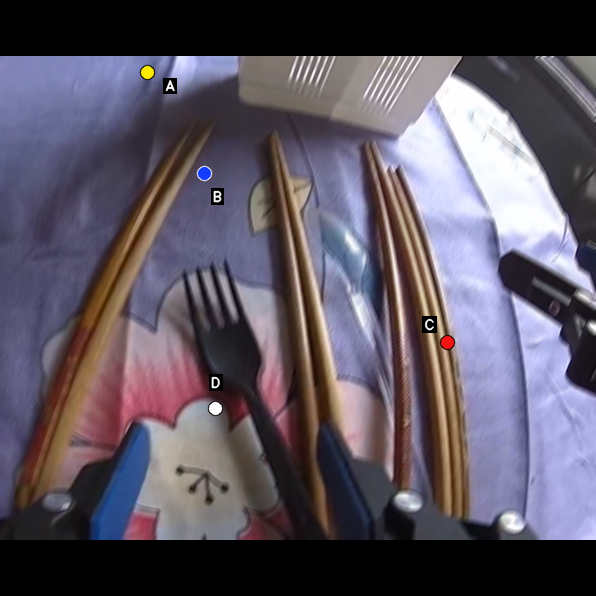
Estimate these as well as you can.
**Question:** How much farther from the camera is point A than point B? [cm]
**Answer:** 3.1

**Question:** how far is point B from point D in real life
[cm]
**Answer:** 12.8

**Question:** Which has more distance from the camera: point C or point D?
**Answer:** point C

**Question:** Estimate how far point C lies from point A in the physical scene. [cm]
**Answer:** 27.6

